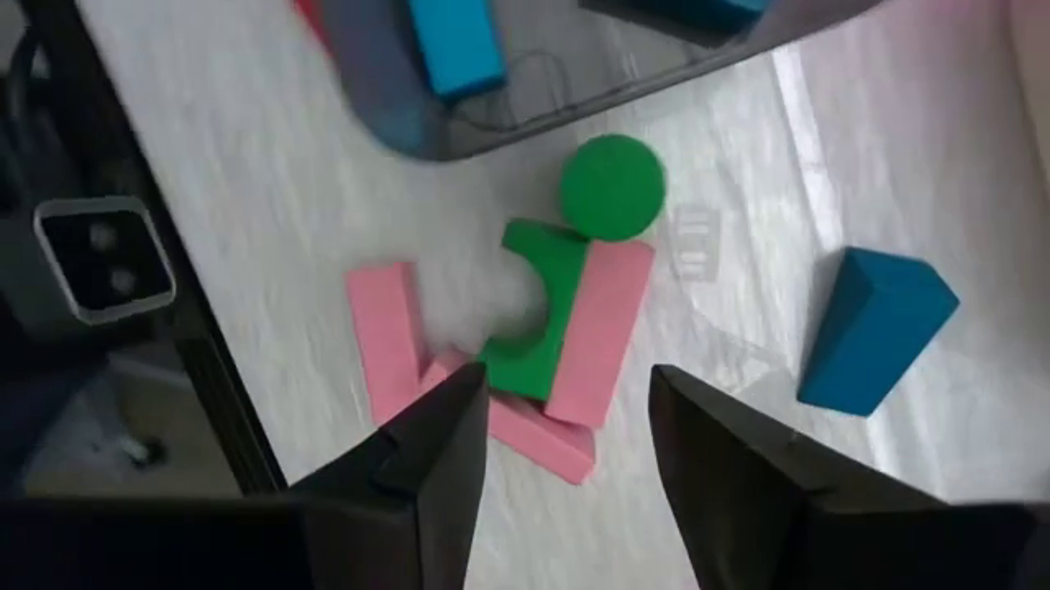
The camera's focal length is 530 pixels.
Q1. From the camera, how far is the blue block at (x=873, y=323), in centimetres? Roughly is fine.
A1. 19 centimetres

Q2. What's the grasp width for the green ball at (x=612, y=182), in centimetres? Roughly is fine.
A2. 3 centimetres

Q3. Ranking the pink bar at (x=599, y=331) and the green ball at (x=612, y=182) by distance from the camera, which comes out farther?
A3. the pink bar

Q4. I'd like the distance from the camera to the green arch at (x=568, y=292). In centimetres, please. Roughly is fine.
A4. 19 centimetres

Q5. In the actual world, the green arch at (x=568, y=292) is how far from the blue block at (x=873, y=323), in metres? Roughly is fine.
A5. 0.11 metres

